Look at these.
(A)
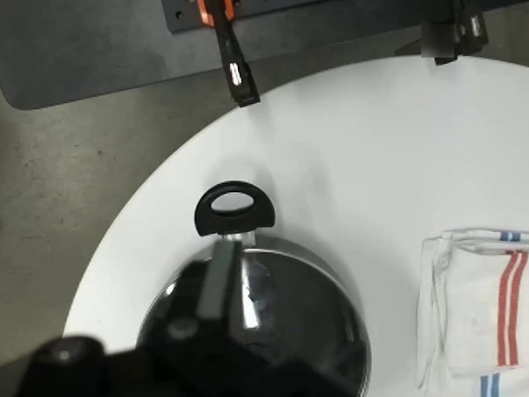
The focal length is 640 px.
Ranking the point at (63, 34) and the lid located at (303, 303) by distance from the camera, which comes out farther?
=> The lid located at (303, 303)
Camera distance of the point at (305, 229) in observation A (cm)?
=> Around 77.4 centimeters
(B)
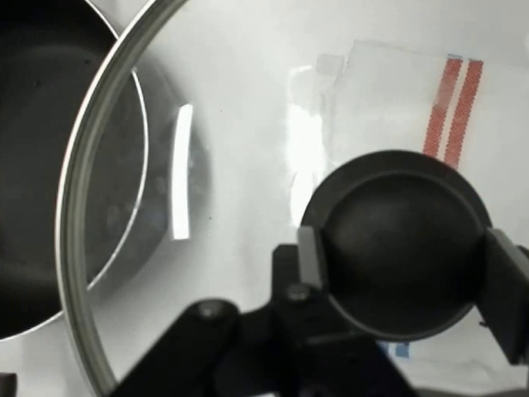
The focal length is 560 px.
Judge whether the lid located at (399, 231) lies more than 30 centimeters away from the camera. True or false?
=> False
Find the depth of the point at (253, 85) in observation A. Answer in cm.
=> Around 55.4 centimeters
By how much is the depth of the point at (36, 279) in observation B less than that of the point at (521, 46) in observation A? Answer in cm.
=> 103.7 centimeters
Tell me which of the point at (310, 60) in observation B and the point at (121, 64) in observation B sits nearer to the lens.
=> The point at (121, 64) in observation B
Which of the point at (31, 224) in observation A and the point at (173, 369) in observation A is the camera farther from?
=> The point at (31, 224) in observation A
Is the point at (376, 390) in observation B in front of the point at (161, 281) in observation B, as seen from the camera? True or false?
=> True
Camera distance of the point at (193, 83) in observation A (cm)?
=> Around 153.3 centimeters
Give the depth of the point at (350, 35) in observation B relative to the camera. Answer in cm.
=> Around 38.2 centimeters
